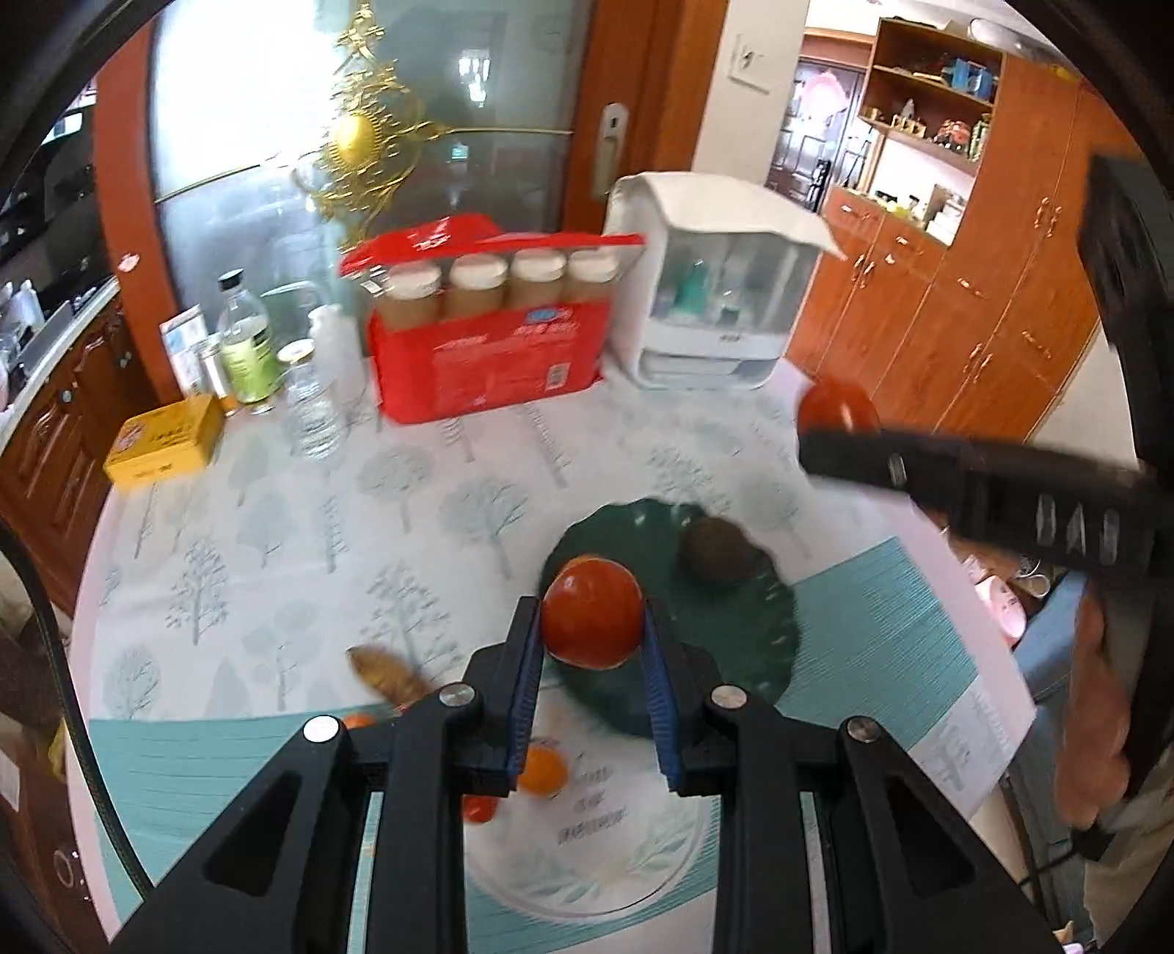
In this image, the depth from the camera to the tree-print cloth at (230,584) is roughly 13.4 inches.
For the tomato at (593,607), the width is 1.0 inches.
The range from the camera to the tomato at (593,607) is 4.3 inches.
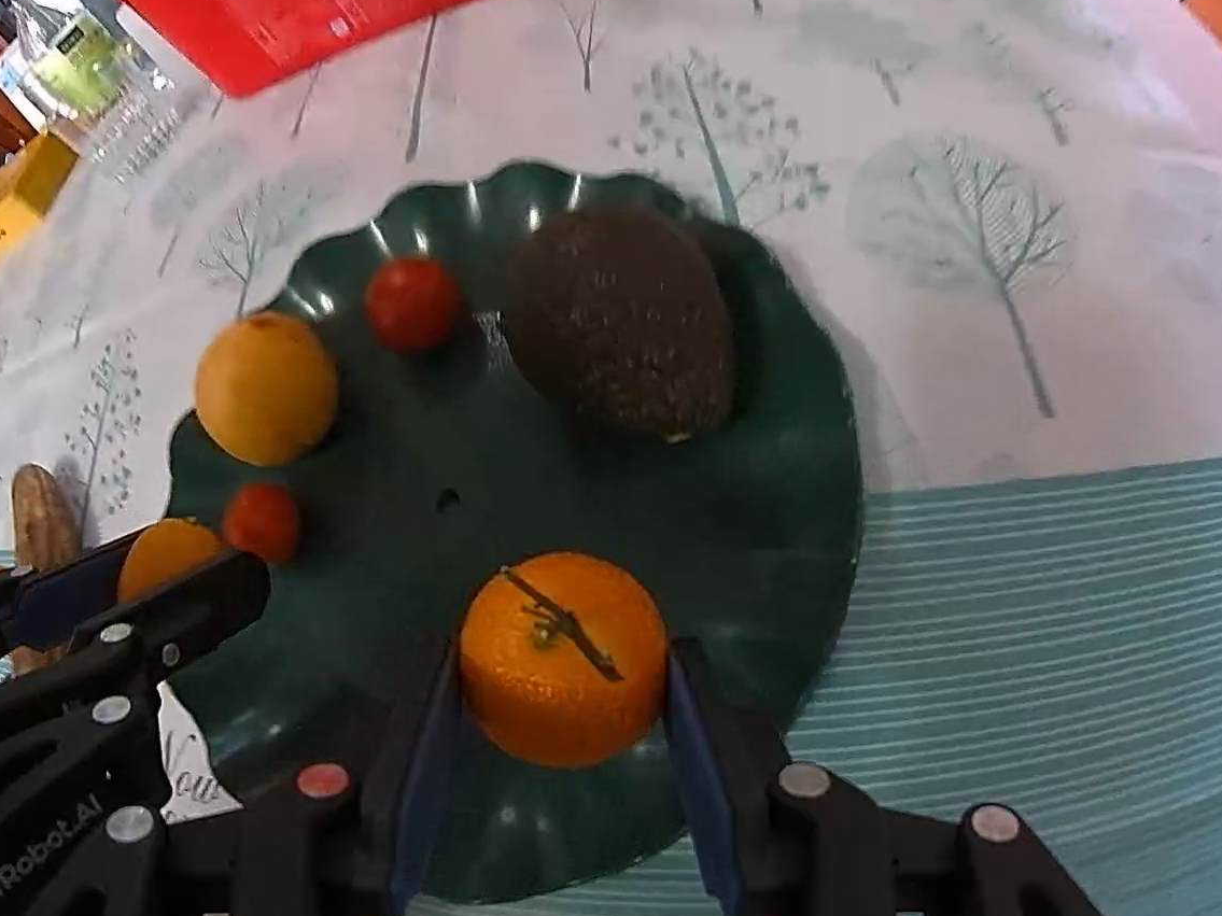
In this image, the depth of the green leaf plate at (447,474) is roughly 8.3 inches.
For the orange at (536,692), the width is 1.4 inches.
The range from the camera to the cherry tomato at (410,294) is 8.4 inches.
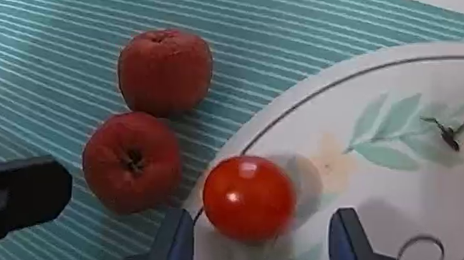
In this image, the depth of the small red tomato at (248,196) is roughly 4.8 inches.
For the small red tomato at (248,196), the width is 1.1 inches.
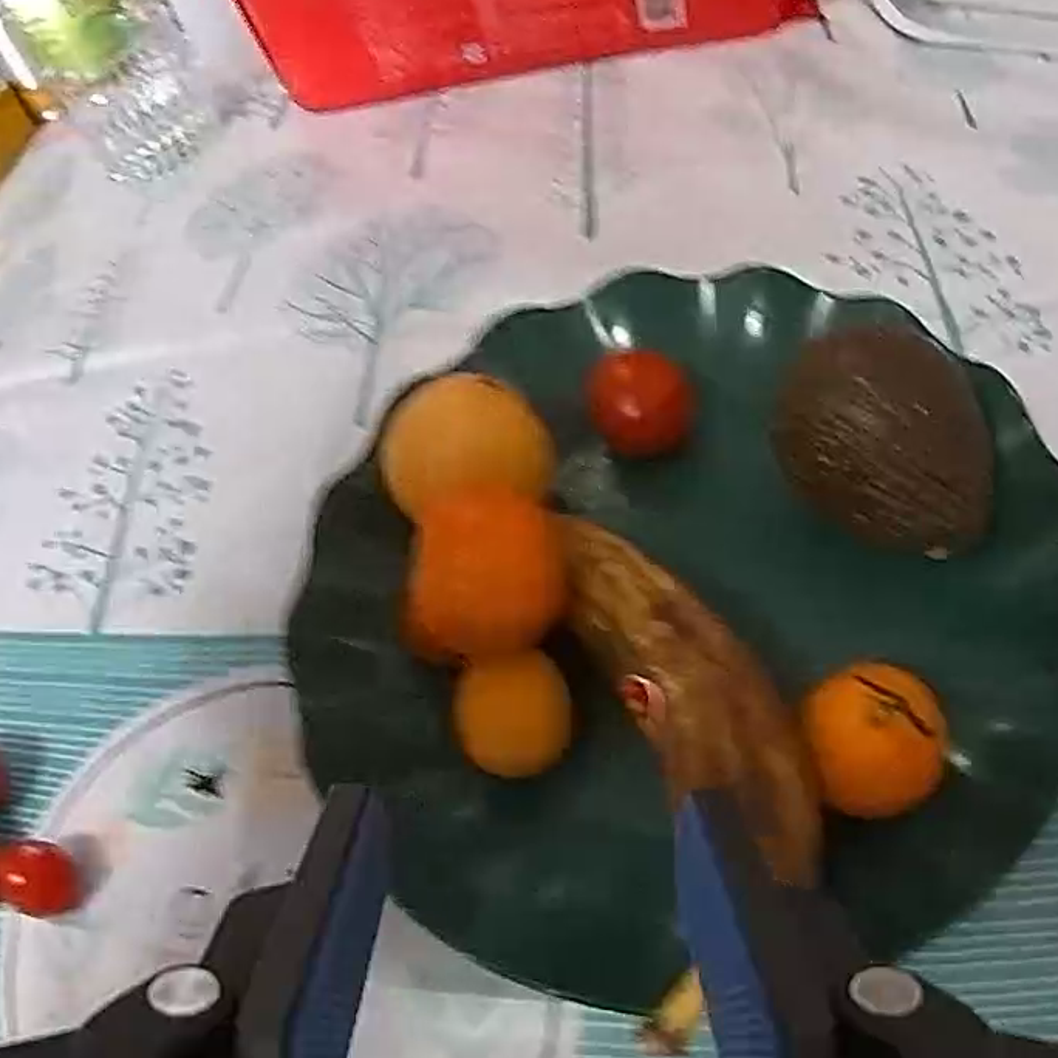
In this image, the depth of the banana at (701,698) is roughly 8.9 inches.
